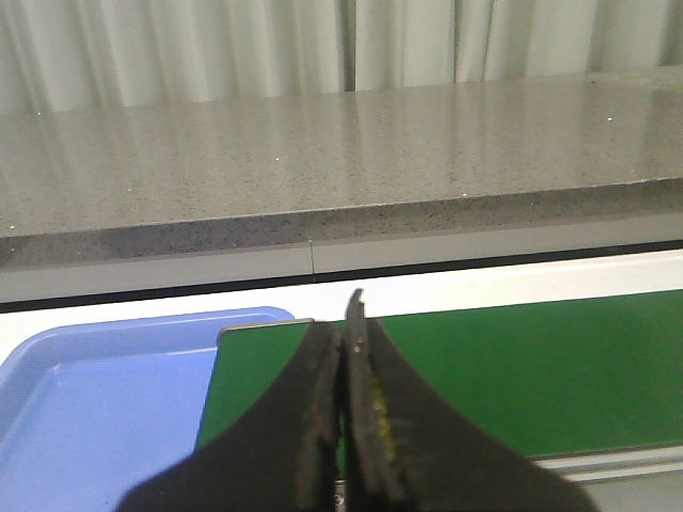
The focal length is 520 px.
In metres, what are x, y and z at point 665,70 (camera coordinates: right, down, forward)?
(0.684, -0.342, 1.117)

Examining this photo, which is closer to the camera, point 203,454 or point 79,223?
point 203,454

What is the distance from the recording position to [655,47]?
1125 mm

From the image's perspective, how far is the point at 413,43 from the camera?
3.588 feet

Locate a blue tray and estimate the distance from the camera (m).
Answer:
(97, 396), 0.469 m

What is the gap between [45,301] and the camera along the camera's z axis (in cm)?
60.0

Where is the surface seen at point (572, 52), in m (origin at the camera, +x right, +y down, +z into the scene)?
(0.495, -0.386, 1.134)

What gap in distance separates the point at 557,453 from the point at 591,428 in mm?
31

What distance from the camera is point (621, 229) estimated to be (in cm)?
62.3

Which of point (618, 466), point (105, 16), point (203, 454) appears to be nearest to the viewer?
point (203, 454)

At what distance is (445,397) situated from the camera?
0.351 m

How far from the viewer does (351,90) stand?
1.139m

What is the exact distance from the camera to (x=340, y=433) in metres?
0.101

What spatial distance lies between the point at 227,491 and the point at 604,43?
4.344ft

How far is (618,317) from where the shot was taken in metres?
0.415

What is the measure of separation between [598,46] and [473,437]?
128.4 cm

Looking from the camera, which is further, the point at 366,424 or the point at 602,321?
the point at 602,321

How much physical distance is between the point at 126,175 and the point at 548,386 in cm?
59.2
